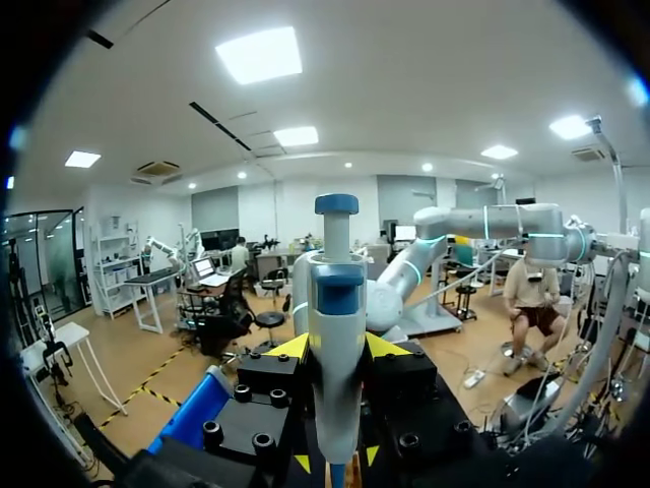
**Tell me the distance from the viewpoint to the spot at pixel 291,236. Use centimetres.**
It's roughly 526.1 centimetres from the lens.

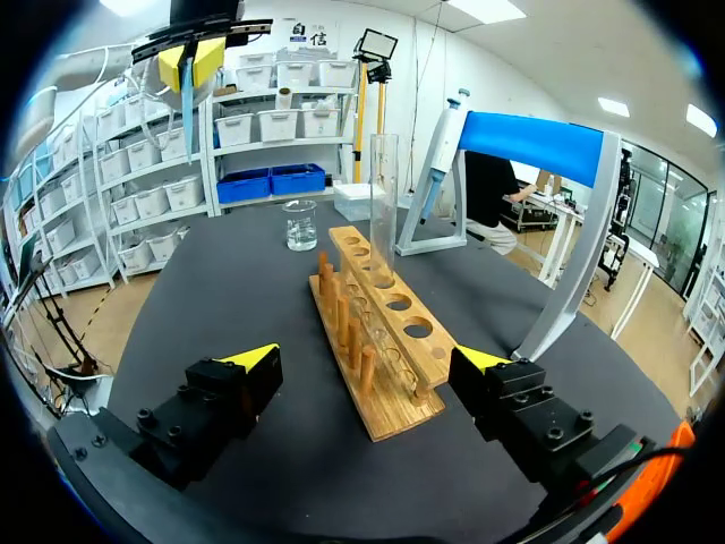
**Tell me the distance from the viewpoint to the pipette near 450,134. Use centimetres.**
It's roughly 29.8 centimetres from the lens.

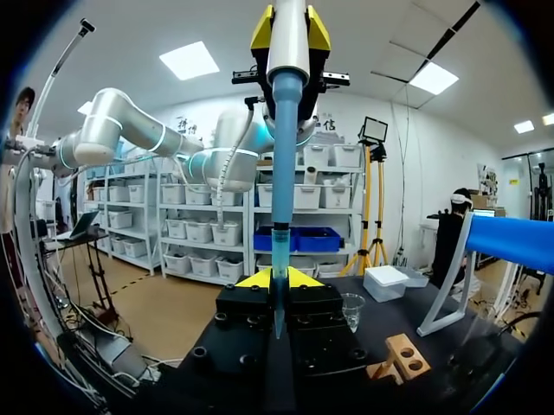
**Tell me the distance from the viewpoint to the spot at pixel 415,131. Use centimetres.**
It's roughly 217.2 centimetres from the lens.

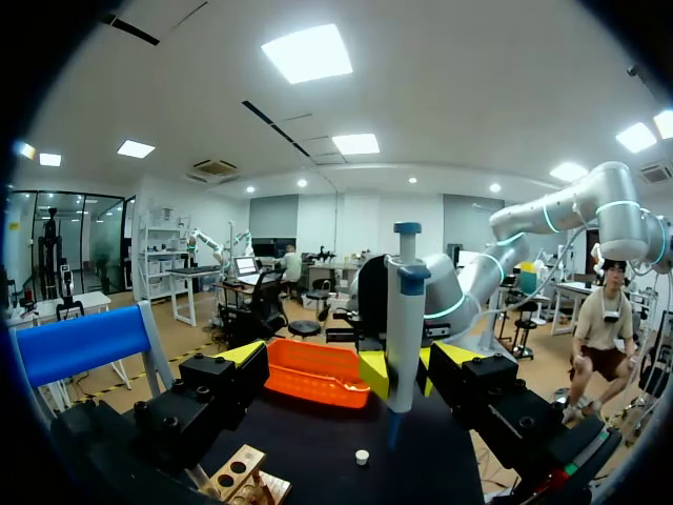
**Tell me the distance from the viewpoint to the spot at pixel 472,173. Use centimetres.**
It's roughly 328.0 centimetres from the lens.

